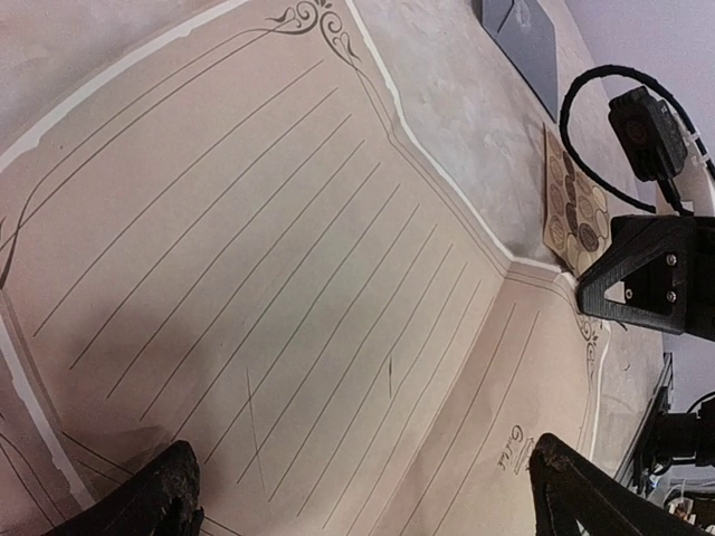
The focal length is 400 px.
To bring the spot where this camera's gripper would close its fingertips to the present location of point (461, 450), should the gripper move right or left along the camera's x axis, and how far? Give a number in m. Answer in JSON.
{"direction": "right", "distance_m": 0.040}

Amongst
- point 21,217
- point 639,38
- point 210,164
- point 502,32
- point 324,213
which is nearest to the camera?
point 21,217

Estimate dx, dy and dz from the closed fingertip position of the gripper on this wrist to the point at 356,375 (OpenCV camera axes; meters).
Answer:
(-0.002, -0.013, 0.041)

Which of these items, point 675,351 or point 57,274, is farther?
point 675,351

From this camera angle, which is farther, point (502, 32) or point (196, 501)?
point (502, 32)

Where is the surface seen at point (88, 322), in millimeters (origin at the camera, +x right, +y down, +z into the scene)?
(-71, 14, 86)

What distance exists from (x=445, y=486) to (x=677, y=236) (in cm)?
17.8

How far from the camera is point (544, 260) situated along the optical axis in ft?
0.79

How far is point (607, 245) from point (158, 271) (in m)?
0.37

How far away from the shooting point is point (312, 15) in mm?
149

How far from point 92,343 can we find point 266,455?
61mm

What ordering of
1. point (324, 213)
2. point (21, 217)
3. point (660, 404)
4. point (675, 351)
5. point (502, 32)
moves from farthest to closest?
point (675, 351) → point (660, 404) → point (502, 32) → point (324, 213) → point (21, 217)

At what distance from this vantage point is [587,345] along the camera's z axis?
17.5 cm

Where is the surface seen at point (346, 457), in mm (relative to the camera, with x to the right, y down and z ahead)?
(-4, 65, 126)

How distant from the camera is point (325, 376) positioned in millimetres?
128

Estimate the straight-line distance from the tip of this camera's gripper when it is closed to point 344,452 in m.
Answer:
0.04

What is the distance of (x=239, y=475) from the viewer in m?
0.10

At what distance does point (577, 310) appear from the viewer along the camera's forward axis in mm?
178

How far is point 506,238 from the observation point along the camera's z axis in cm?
21.1

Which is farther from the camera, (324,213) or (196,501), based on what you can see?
(324,213)

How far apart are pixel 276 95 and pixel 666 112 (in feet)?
0.68

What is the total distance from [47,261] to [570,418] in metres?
0.20

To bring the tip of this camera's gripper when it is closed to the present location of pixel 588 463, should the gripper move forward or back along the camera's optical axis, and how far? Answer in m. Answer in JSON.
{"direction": "back", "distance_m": 0.023}

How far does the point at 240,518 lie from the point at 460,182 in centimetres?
17.4

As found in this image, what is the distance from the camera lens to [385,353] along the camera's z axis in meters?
0.14

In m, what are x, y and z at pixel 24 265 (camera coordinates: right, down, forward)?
(-0.087, -0.001, 0.077)

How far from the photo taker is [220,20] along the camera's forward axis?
0.12m
